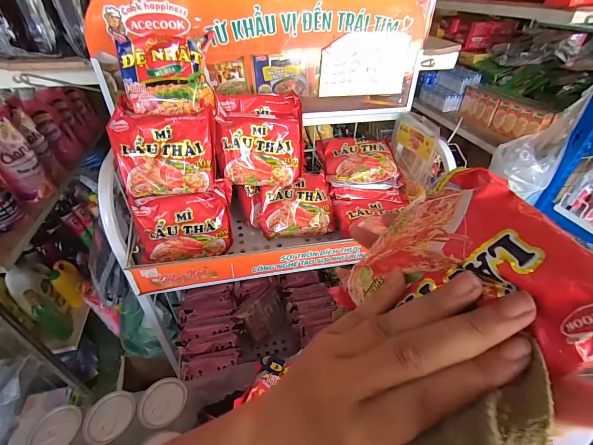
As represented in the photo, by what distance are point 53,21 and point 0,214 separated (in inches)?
40.12

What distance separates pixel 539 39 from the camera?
4.142ft

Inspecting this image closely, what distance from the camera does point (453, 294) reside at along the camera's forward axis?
138 millimetres

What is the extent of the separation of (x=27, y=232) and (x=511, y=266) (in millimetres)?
1590

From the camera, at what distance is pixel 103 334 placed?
159.8cm

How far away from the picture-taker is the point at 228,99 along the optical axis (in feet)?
1.528

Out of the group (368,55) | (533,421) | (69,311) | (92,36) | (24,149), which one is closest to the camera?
(533,421)

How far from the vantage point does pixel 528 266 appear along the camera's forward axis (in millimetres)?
120

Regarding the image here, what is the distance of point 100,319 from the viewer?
1538 millimetres

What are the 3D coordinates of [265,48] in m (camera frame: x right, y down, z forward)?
(-0.047, -0.264, 0.452)

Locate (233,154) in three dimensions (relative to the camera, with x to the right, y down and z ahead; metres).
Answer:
(-0.098, -0.105, 0.463)

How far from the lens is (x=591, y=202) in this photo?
982 millimetres

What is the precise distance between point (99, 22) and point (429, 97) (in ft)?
5.135

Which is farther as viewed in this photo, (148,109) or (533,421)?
(148,109)

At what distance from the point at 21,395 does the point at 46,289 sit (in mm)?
495

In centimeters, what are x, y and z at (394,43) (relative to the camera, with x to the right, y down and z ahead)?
(15.9, -29.0, 48.3)

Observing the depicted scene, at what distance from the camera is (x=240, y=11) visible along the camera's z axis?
41.8cm

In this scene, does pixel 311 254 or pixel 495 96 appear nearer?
pixel 311 254

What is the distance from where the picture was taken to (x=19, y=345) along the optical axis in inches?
40.62

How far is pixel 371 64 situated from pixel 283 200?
27.1cm

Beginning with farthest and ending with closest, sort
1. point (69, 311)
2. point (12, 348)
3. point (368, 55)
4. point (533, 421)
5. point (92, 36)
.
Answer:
point (69, 311)
point (12, 348)
point (368, 55)
point (92, 36)
point (533, 421)

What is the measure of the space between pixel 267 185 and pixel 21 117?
1456 mm

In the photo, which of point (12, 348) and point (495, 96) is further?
point (495, 96)
